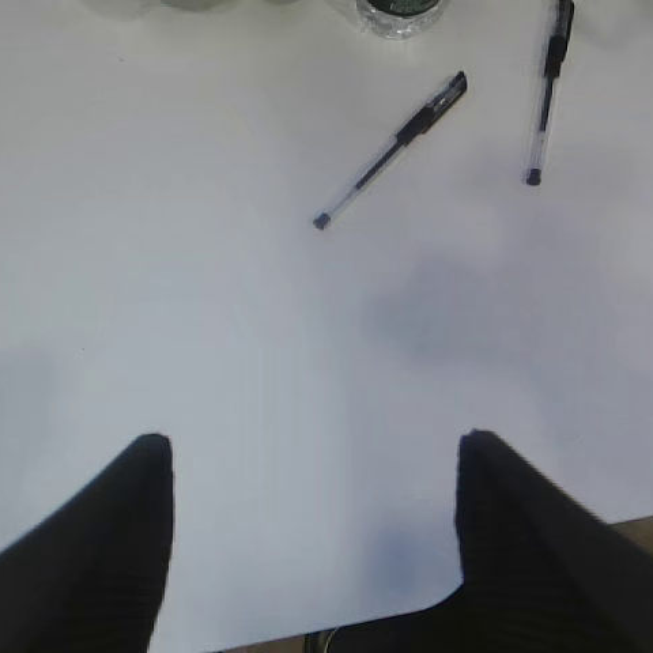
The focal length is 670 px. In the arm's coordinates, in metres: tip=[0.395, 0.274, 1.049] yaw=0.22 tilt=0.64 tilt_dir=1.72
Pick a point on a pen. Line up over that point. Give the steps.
Pen: at (436, 108)
Spot straight below the gripper: (283, 485)
Error right in the image ≈ 0.098 m
Error up in the image ≈ 0.246 m
Image right, in the arm's axes = (cos(yaw), sin(yaw)) = (cos(0.22), sin(0.22)) = (0.976, 0.218)
Image up, in the arm's axes = (-sin(yaw), cos(yaw)) = (-0.218, 0.976)
Move = error right × image right + error up × image up = 0.098 × (0.976, 0.218) + 0.246 × (-0.218, 0.976) = (0.042, 0.261) m
Goal = tip + move = (0.395, 0.274) + (0.042, 0.261) = (0.437, 0.535) m
Distance to move = √(0.042² + 0.261²) = 0.264 m
Already lined up (within 0.02 m)? 0.264 ≥ 0.02, so no
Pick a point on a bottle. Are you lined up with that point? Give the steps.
Bottle: at (388, 23)
Spot straight below the gripper: (283, 485)
Error right in the image ≈ 0.066 m
Error up in the image ≈ 0.303 m
Image right, in the arm's axes = (cos(yaw), sin(yaw)) = (cos(0.22), sin(0.22)) = (0.976, 0.218)
Image up, in the arm's axes = (-sin(yaw), cos(yaw)) = (-0.218, 0.976)
Move = error right × image right + error up × image up = 0.066 × (0.976, 0.218) + 0.303 × (-0.218, 0.976) = (-0.002, 0.310) m
Goal = tip + move = (0.395, 0.274) + (-0.002, 0.310) = (0.393, 0.584) m
Distance to move = √((-0.002)² + 0.310²) = 0.310 m
Lined up (within 0.02 m)? 0.310 ≥ 0.02, so no
